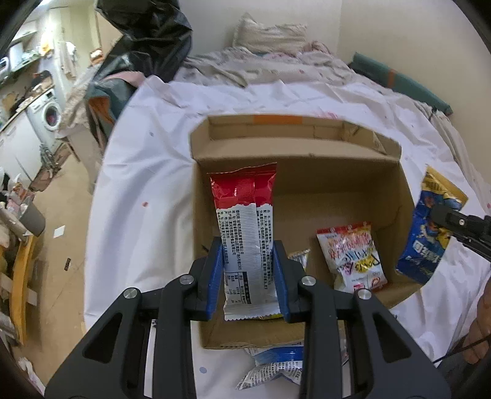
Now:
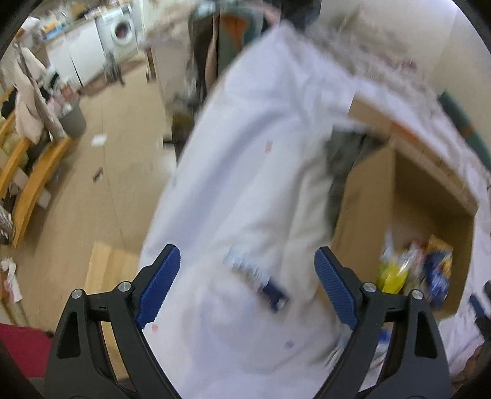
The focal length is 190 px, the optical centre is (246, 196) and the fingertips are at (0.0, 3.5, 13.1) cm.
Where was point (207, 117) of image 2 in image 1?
[96, 197]
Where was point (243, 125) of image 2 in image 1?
[123, 192]
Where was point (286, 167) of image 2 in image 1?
[160, 216]
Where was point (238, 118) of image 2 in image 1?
[115, 189]
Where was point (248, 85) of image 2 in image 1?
[122, 155]
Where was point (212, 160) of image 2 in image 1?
[104, 231]
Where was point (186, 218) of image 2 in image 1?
[101, 282]
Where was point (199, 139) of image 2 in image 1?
[94, 218]
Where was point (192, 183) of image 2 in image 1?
[96, 254]
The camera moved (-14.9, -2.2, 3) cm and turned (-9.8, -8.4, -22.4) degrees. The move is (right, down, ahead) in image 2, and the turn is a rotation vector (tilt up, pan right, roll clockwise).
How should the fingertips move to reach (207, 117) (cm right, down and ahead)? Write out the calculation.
Same point in image 1: (96, 197)
Lens distortion: too large to triangulate
Depth by eye ≈ 26.4 cm
Right of the camera ≈ -5.9 cm
Down from the camera ≈ -12.1 cm
Offset = (right, down, depth) - fingertips = (-5.9, -12.1, 26.4) - (0.0, 3.5, 13.1) = (-5.9, -15.6, 13.3) cm
Would the fingertips close on that exact spot? no
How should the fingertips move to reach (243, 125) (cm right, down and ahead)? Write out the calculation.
Same point in image 1: (123, 192)
Lens distortion: too large to triangulate
Depth by eye ≈ 26.6 cm
Right of the camera ≈ -0.4 cm
Down from the camera ≈ -10.5 cm
Offset = (right, down, depth) - fingertips = (-0.4, -10.5, 26.6) - (0.0, 3.5, 13.1) = (-0.4, -14.0, 13.5) cm
Would the fingertips close on that exact spot? no
